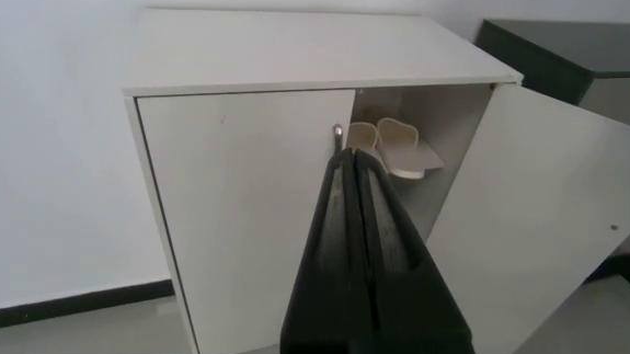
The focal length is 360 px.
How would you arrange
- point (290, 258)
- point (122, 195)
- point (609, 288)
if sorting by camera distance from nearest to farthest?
point (290, 258) → point (122, 195) → point (609, 288)

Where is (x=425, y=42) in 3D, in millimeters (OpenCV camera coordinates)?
(159, -194, 509)

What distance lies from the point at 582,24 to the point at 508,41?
0.257 meters

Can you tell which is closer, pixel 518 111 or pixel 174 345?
pixel 518 111

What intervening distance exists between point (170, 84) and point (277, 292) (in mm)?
404

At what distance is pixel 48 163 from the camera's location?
629mm

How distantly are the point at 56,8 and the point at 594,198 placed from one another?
2.495 ft

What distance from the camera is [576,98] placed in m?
0.527

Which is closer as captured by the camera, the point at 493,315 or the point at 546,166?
the point at 546,166

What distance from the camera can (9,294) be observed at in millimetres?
789

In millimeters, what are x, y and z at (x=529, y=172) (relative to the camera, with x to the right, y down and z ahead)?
(301, -6, 492)

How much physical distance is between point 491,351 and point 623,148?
46.5cm

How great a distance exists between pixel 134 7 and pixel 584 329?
1395mm

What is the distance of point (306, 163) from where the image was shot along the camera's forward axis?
0.442m

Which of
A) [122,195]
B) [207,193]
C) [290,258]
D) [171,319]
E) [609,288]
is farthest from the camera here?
[609,288]

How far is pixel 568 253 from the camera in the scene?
498 millimetres

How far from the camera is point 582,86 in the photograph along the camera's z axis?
518 mm

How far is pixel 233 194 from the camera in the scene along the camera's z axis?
436 mm

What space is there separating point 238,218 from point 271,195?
0.174 ft

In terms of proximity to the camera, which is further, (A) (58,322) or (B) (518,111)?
(A) (58,322)

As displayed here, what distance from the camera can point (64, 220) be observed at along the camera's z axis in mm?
710

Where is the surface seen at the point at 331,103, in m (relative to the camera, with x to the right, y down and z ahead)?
(0.018, -0.082, 0.400)

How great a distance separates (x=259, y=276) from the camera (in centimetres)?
56.4
